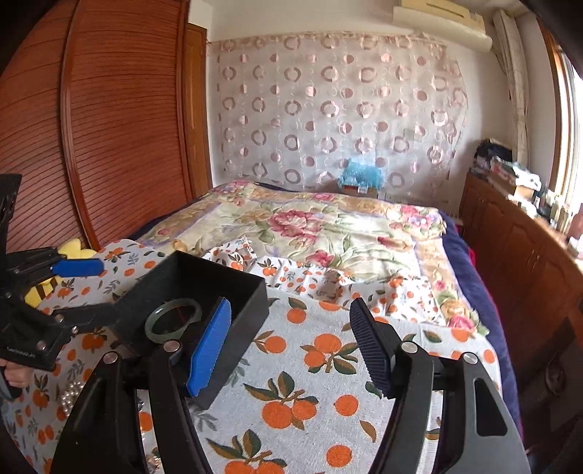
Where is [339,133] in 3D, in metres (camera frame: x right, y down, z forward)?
(0.422, -0.962, 1.718)

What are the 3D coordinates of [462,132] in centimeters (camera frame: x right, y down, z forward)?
(146.0, -95.6, 129.6)

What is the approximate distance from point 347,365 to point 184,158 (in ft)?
4.402

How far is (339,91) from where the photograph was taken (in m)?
1.514

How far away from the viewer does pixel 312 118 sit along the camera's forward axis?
5.578 feet

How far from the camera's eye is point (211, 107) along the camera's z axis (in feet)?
6.078

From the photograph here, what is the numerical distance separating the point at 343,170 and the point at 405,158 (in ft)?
1.882

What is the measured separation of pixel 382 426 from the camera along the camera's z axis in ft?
0.431

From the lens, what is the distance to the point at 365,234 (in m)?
0.962

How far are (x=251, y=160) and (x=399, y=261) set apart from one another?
1745 millimetres

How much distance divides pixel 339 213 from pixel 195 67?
192.6 centimetres

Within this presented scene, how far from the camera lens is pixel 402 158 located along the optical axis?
64.38 inches

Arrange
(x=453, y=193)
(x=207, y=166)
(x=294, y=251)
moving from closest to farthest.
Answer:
(x=294, y=251), (x=453, y=193), (x=207, y=166)

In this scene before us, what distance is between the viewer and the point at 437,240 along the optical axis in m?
0.919

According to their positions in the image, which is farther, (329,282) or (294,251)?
(294,251)

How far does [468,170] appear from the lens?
1445 mm

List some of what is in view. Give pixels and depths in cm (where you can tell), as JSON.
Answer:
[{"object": "bangle", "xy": [173, 320]}, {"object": "wooden wardrobe", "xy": [109, 128]}, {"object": "box", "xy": [226, 288], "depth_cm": 23.0}]

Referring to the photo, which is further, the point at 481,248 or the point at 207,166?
the point at 207,166
